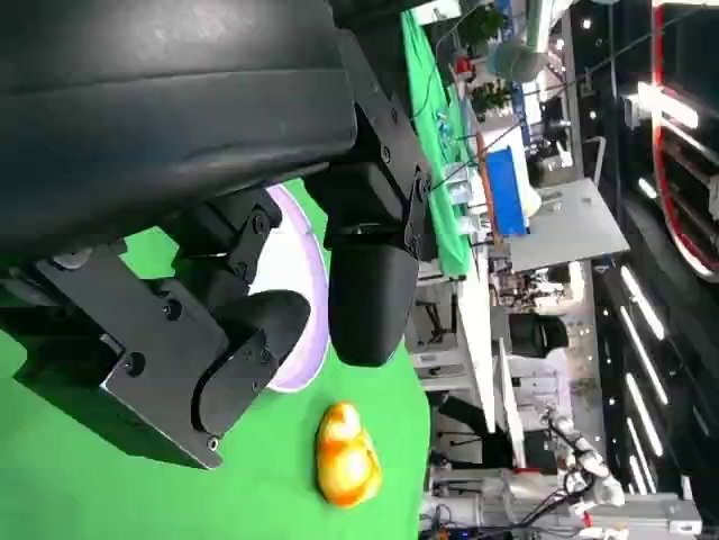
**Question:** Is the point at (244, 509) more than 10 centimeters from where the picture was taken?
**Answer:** Yes.

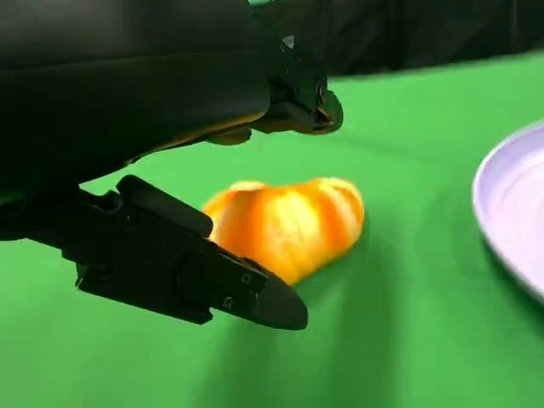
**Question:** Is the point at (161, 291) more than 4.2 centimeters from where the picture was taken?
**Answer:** Yes.

